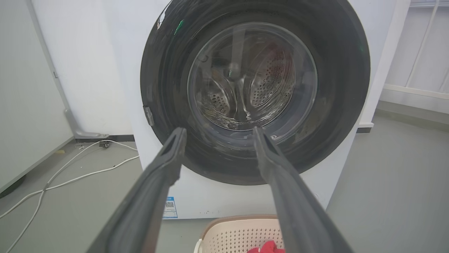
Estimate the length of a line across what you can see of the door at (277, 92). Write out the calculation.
Physical size ≈ 49.4 cm
Edges: (141, 92), (366, 92)
Size in the image = 366 − 141 = 225 px
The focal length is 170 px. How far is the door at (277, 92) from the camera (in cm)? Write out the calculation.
Distance from the camera = focal length × physical size ÷ size in the image = 170 × 49.4 ÷ 225 = 37.3 cm
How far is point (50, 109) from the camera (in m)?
0.931
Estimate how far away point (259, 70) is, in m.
0.443
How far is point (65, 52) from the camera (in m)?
0.893
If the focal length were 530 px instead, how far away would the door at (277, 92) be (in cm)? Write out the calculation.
Distance from the camera = focal length × physical size ÷ size in the image = 530 × 49.4 ÷ 225 = 116.4 cm
